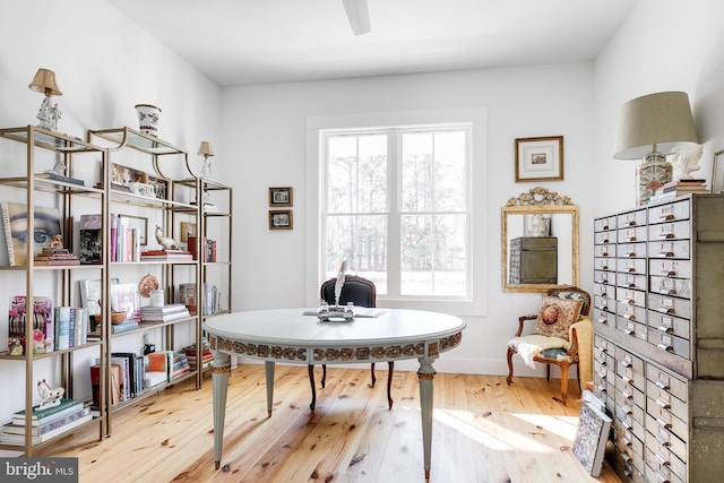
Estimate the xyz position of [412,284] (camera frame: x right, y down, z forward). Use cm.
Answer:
(51, 44, 460)

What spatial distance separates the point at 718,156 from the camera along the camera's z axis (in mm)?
2320

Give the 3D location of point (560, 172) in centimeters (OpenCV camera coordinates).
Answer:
(189, -66, 428)

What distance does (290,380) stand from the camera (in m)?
4.20

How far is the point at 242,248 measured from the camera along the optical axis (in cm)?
491

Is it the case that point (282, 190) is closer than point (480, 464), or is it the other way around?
point (480, 464)

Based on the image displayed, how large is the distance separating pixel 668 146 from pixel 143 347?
405cm

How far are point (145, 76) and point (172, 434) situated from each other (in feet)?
9.34

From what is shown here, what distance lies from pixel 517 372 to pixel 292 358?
9.49 ft

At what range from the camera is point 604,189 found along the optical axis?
3.98m

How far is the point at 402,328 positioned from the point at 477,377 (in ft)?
7.31

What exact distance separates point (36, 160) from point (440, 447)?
119 inches

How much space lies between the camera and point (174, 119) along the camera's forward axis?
13.7ft

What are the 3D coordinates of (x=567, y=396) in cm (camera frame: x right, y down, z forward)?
(169, 128, 371)

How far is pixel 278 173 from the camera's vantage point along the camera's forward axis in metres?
4.86

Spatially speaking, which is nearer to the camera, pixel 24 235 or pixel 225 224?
pixel 24 235

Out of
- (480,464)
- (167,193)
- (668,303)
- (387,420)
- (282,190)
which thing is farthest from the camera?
(282,190)

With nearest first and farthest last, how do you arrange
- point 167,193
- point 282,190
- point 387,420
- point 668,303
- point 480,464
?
point 668,303 → point 480,464 → point 387,420 → point 167,193 → point 282,190

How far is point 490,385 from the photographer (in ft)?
13.2

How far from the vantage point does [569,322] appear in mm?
3877

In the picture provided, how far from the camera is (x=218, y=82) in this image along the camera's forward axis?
4863mm

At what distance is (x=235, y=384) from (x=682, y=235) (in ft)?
11.8

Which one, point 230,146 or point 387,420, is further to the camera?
point 230,146
